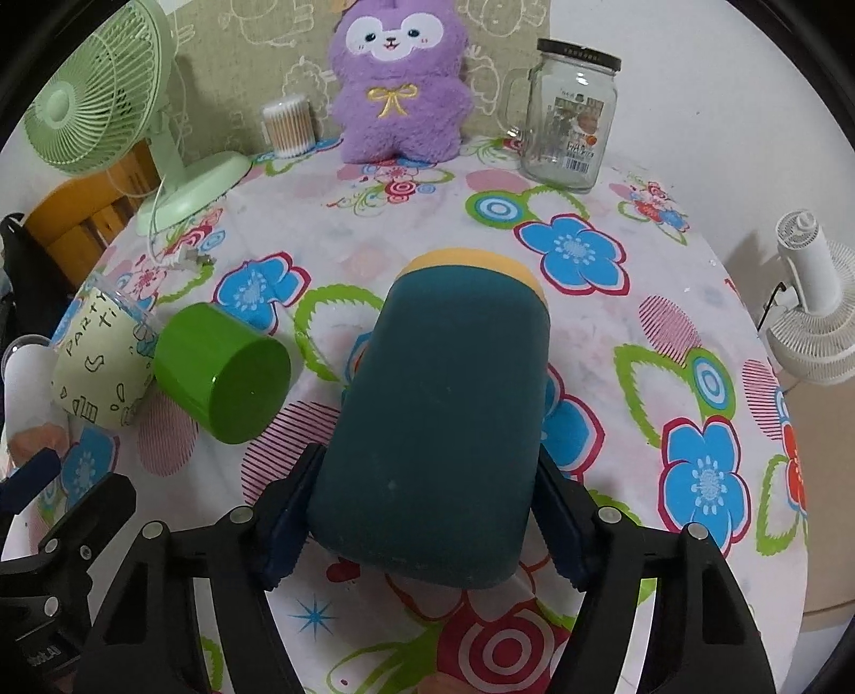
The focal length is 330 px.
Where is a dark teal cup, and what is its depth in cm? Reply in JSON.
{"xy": [443, 421], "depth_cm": 8.4}
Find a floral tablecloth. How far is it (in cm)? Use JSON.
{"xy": [668, 373], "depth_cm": 14.7}
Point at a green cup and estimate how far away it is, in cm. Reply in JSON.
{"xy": [224, 373], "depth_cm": 10.3}
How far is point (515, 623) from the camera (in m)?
0.092
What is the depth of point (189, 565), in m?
0.055
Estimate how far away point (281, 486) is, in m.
0.083
